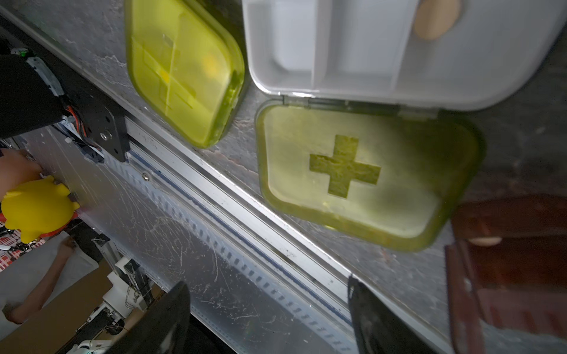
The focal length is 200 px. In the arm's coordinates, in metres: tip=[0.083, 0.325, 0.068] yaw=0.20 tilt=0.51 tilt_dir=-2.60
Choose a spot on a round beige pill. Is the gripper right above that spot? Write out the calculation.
Round beige pill: pixel (438, 14)
Spot straight below the gripper: (312, 212)
Gap right in the image ≈ 0.030 m
Gap up in the image ≈ 0.100 m
Image right, in the arm's axes = (cos(yaw), sin(yaw)) = (cos(0.20), sin(0.20)) = (0.980, 0.199)
Image up, in the arm's axes = (-sin(yaw), cos(yaw)) = (-0.199, 0.980)
Move = gap right × image right + gap up × image up = 0.030 × (0.980, 0.199) + 0.100 × (-0.199, 0.980) = (0.009, 0.104) m
Goal = tip + move = (0.083, 0.325) + (0.009, 0.104) = (0.092, 0.429) m
Length of the move = √(0.009² + 0.104²) = 0.104 m
Lined up (within 0.02 m)? 0.104 ≥ 0.02, so no
